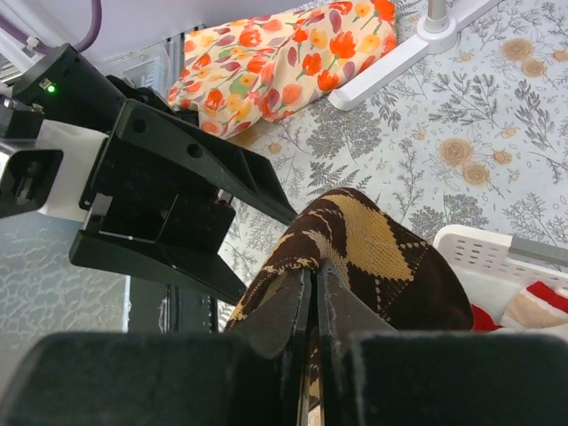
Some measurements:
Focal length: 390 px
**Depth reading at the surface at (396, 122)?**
The surface at (396, 122) sits about 516 mm away.

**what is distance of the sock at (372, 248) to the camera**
The camera is 161 mm from the sock at (372, 248).

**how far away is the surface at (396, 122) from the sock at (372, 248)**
It comes to 398 mm.

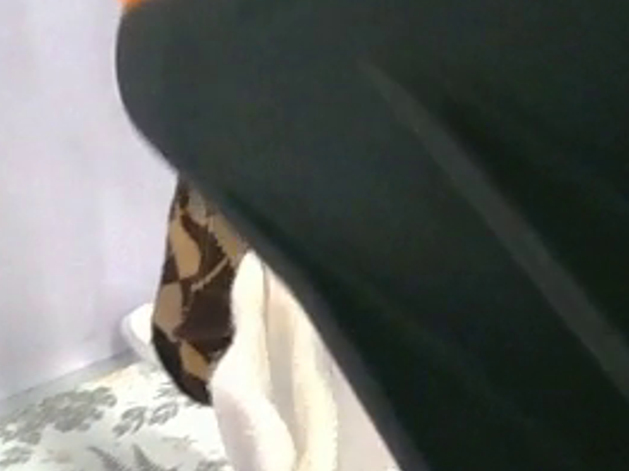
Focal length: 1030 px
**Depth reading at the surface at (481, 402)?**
The surface at (481, 402) sits about 81 mm away.

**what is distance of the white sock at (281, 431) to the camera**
The camera is 133 mm from the white sock at (281, 431).

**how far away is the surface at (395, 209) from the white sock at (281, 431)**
It comes to 61 mm.

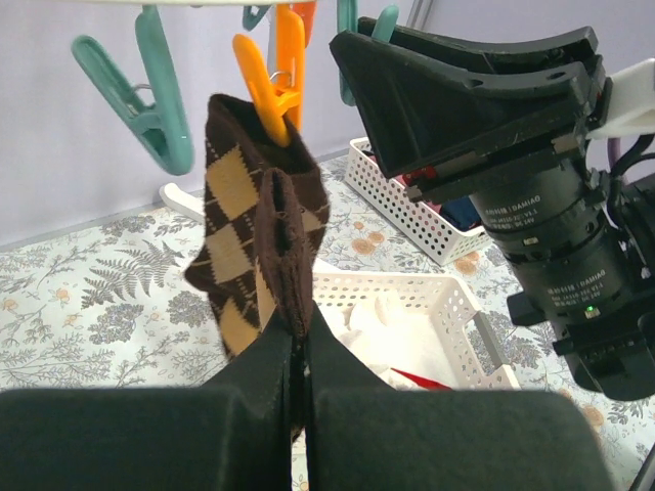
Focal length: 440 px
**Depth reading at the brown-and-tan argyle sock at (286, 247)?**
The brown-and-tan argyle sock at (286, 247) sits about 110 mm away.

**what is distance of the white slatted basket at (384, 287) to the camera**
The camera is 603 mm from the white slatted basket at (384, 287).

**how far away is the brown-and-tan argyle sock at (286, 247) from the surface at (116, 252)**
It comes to 587 mm.

